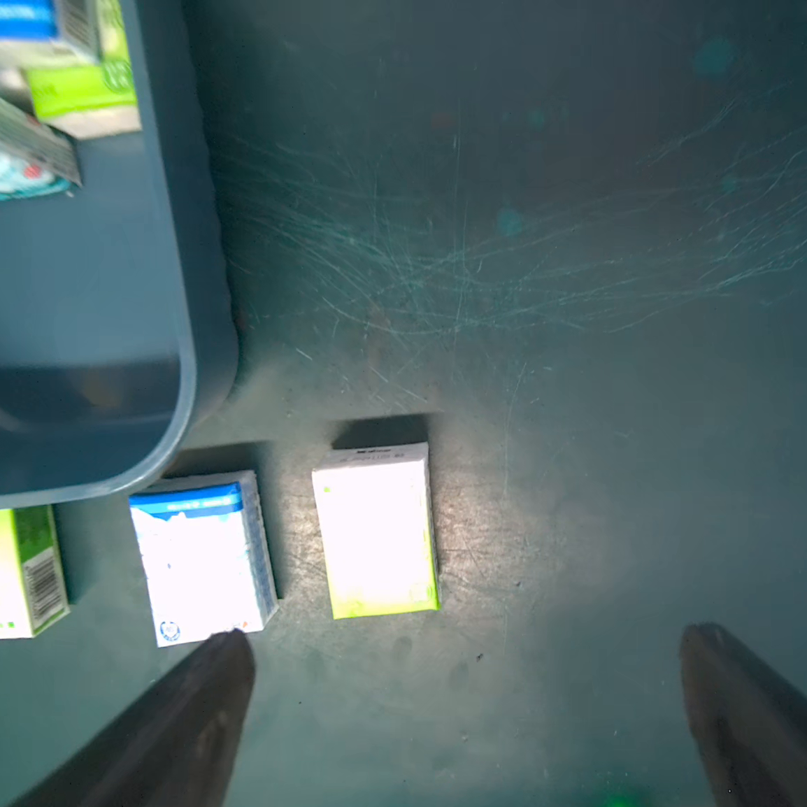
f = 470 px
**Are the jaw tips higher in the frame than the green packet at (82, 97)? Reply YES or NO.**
NO.

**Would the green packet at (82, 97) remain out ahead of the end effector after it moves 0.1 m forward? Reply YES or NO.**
YES

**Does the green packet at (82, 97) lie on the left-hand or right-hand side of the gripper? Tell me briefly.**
Left, I think.

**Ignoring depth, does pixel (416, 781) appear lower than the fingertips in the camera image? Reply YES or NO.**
YES.

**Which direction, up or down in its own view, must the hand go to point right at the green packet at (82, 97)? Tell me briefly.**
Up, in the image.

